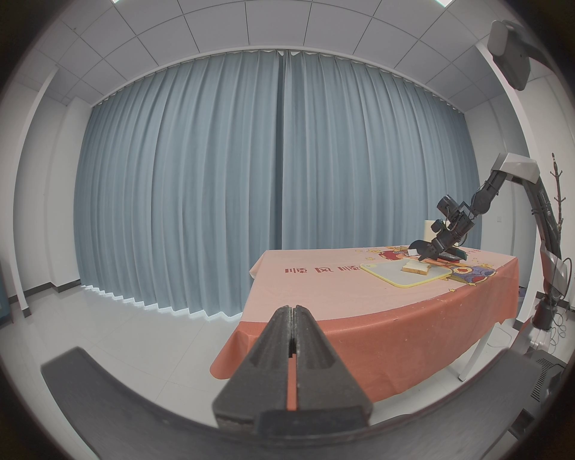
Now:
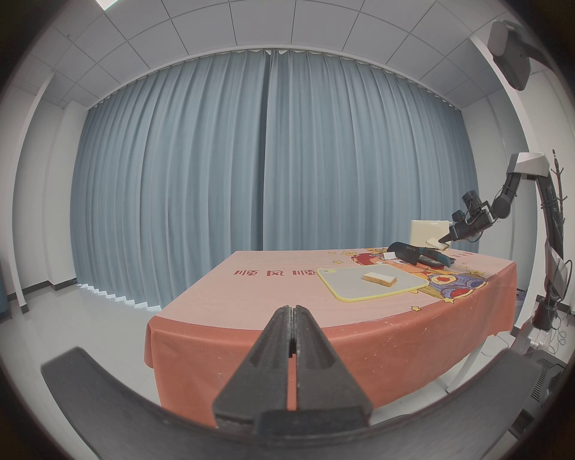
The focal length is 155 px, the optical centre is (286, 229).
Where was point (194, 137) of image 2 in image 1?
[209, 136]
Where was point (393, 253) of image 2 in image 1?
[415, 250]
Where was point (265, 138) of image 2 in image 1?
[282, 139]
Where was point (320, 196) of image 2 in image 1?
[336, 196]
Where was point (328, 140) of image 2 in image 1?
[342, 143]
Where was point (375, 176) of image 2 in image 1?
[386, 178]
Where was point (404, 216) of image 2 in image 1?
[413, 216]
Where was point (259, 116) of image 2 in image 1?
[276, 117]
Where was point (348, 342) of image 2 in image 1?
[419, 315]
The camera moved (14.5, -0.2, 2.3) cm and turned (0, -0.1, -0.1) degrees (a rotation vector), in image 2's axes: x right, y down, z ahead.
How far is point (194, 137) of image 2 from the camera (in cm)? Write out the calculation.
In image 1: (209, 136)
Lens distortion: too large to triangulate
Depth: about 112.7 cm
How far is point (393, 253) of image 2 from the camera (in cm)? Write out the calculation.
In image 1: (415, 250)
Lens distortion: too large to triangulate
Depth: about 53.3 cm
